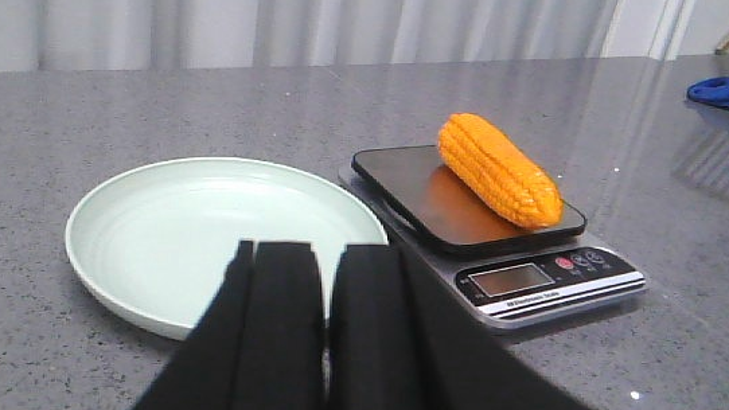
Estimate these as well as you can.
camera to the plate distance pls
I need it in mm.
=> 433 millimeters
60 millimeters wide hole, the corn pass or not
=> Yes
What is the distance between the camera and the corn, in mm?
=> 455 millimeters
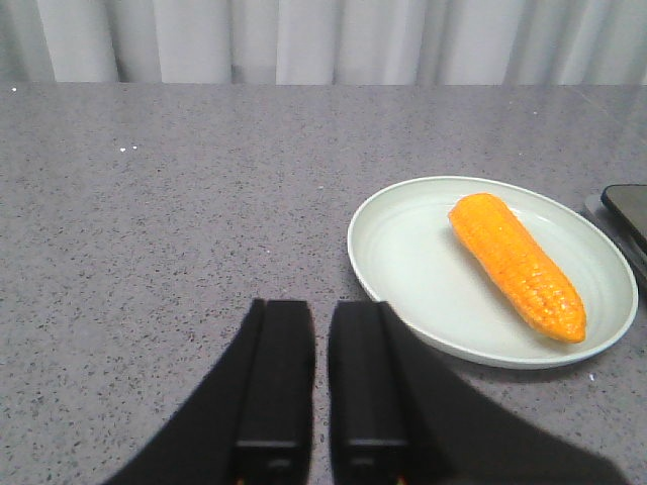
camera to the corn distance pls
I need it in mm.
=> 305 millimeters
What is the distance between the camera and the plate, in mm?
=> 380 millimeters
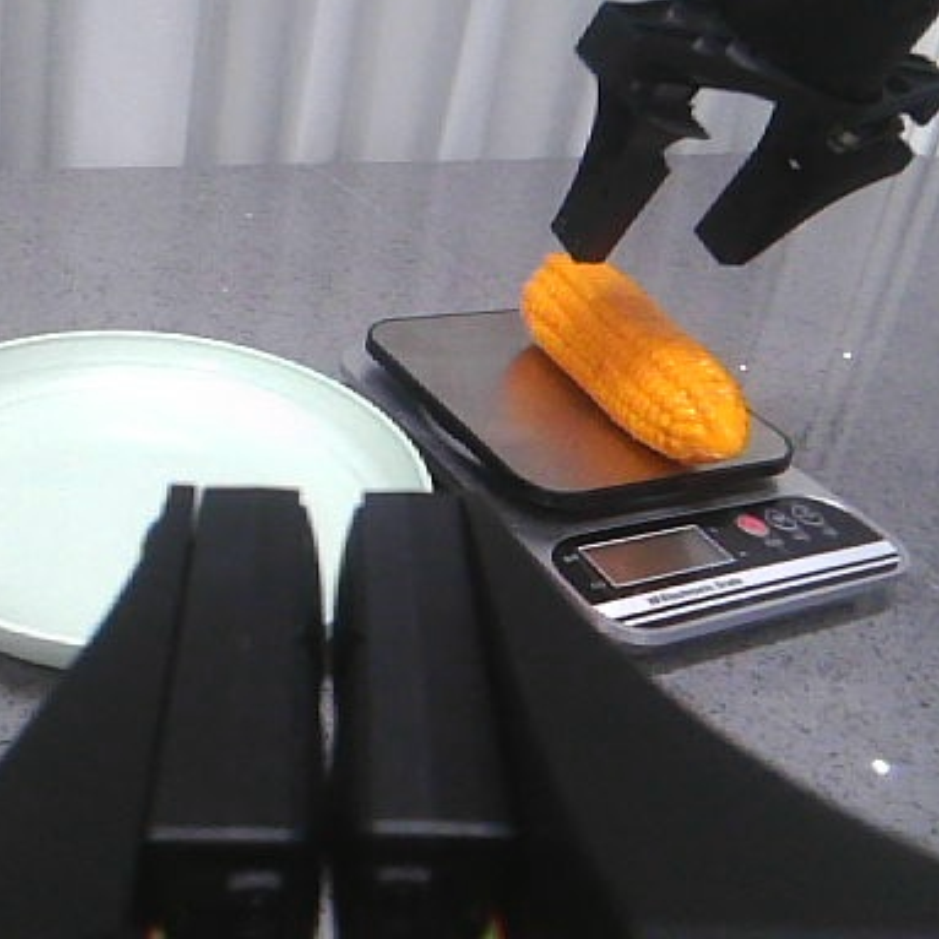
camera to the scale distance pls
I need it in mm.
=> 422 millimeters
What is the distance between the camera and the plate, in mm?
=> 434 millimeters
